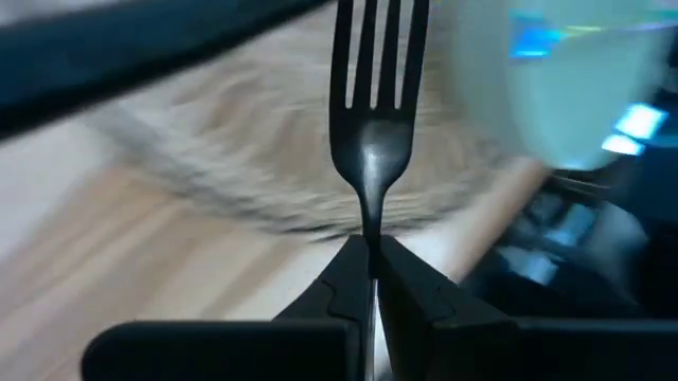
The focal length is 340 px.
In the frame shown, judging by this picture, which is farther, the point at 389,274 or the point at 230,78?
the point at 230,78

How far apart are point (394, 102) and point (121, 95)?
131mm

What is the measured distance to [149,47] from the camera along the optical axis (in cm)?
15.7

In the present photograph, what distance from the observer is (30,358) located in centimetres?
16.5

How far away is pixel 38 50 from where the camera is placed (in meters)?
0.140

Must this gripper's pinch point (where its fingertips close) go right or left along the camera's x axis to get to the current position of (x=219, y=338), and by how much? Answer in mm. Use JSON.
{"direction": "left", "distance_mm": 22}

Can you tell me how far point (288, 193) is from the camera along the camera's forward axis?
0.701 ft

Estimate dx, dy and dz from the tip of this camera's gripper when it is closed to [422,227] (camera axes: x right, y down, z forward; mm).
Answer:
(58, 9, 181)

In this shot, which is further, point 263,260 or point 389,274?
point 263,260

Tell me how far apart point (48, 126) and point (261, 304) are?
0.490ft

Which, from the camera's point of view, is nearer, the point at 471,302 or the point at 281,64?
the point at 471,302

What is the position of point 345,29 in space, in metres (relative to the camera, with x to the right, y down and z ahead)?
(0.001, -0.046, 0.095)

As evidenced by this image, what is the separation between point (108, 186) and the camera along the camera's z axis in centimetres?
16.7

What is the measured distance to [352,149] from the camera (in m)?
0.098

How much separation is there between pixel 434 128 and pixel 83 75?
0.712 ft

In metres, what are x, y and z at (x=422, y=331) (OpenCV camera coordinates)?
(0.015, 0.025, 0.062)

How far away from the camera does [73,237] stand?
0.537 feet

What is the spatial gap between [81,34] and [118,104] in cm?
3.0

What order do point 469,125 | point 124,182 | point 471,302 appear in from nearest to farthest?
point 471,302 → point 124,182 → point 469,125

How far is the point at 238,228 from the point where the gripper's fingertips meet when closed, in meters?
0.121

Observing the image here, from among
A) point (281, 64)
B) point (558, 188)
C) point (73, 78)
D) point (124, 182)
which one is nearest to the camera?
point (73, 78)

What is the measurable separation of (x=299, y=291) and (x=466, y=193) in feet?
0.575

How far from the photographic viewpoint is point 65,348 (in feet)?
0.563

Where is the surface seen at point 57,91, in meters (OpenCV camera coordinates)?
(-0.122, -0.044, 0.146)

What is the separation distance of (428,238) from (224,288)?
0.173 metres

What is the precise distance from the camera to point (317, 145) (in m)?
0.215

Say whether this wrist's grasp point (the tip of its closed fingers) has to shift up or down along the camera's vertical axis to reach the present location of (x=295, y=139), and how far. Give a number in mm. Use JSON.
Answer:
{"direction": "up", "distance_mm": 52}
